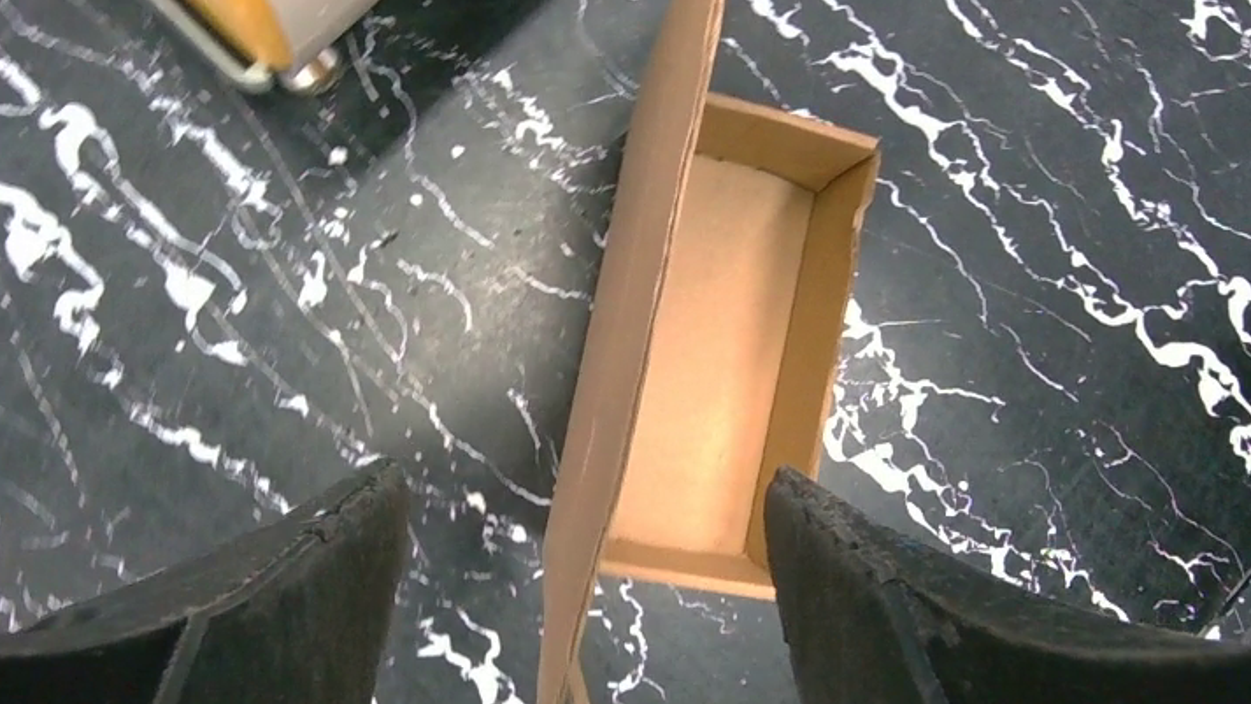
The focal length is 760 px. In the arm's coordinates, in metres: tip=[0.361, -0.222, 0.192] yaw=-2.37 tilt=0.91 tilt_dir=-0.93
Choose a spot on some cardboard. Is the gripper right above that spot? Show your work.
Cardboard: pixel (746, 178)
Spot straight below the gripper: (522, 430)
Gap right in the picture ≈ 0.097 m
Gap up in the picture ≈ 0.110 m
Picture right, in the arm's axes = (cos(yaw), sin(yaw)) = (cos(-2.37), sin(-2.37)) = (-0.717, -0.697)
Picture up, in the arm's axes = (-sin(yaw), cos(yaw)) = (0.697, -0.717)
Move = gap right × picture right + gap up × picture up = 0.097 × (-0.717, -0.697) + 0.110 × (0.697, -0.717) = (0.007, -0.146) m
Goal = tip + move = (0.361, -0.222) + (0.007, -0.146) = (0.368, -0.368) m
Distance to move = √(0.007² + (-0.146)²) = 0.146 m
Lined up (within 0.02 m)? 0.146 ≥ 0.02, so no
